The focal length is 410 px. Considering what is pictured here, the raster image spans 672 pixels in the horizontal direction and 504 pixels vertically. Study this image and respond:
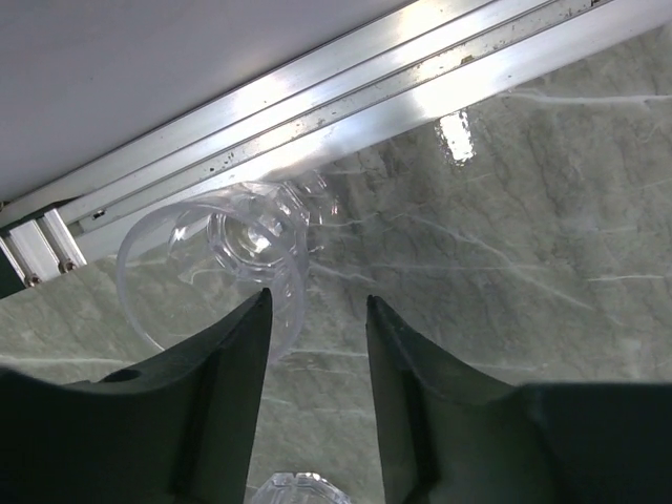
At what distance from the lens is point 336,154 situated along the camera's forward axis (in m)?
0.19

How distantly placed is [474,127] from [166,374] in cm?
15.3

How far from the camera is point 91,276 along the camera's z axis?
0.754 feet

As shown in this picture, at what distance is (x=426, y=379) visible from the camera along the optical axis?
7.4 cm

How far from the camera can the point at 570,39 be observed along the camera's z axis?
16.4 centimetres

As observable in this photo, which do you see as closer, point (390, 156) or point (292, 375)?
point (390, 156)

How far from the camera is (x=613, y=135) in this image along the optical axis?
166mm

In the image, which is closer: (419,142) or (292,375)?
(419,142)

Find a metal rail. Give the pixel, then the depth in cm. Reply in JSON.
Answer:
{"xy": [347, 95], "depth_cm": 19.4}

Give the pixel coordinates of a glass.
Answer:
(226,264)

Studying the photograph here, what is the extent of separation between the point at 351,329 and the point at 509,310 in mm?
78

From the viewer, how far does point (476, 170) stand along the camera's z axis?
179 millimetres

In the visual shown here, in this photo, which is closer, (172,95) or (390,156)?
(390,156)

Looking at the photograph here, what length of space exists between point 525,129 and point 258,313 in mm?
133

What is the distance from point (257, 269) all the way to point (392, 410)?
140mm

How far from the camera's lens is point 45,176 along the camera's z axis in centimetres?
23.8

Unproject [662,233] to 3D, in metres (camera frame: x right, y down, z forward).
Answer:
(0.141, -0.009, 0.175)

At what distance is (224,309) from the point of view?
22.1 centimetres

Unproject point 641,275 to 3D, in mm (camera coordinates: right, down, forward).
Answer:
(137, 9, 181)
